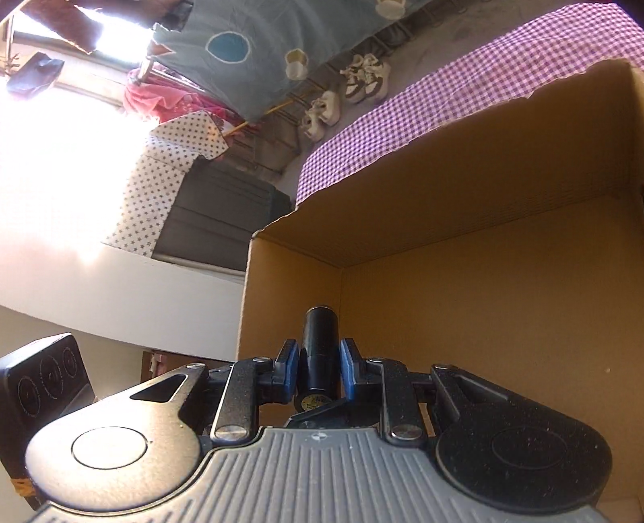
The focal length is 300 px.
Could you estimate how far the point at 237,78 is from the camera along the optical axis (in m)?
1.279

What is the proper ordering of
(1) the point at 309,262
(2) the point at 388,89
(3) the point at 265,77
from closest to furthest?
1. (1) the point at 309,262
2. (2) the point at 388,89
3. (3) the point at 265,77

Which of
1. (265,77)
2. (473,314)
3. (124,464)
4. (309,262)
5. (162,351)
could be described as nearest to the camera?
(124,464)

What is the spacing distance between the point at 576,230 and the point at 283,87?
5.158ft

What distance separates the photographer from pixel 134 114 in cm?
134.9

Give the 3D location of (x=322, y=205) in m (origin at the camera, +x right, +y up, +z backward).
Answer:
(0.002, 0.053, -0.226)

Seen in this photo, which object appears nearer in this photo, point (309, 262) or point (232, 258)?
point (309, 262)

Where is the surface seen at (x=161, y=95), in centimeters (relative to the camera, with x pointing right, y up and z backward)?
(-88.9, 100.8, -130.0)

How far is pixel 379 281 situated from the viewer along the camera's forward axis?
29.2 centimetres

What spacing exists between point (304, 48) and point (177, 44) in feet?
2.101

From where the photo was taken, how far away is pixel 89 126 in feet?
4.241

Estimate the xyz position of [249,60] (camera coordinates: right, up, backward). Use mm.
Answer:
(-345, 1052, -1176)

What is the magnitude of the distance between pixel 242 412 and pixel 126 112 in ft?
6.759

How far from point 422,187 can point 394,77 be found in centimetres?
122.2

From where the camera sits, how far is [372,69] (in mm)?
1053

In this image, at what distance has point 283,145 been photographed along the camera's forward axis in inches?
62.38

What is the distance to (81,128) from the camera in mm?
1255

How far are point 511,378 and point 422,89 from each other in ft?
1.084

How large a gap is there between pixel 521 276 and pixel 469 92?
0.206 m

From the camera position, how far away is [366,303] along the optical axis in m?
0.297

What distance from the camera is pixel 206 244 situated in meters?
1.100

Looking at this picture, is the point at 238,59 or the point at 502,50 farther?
the point at 238,59

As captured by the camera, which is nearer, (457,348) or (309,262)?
(457,348)
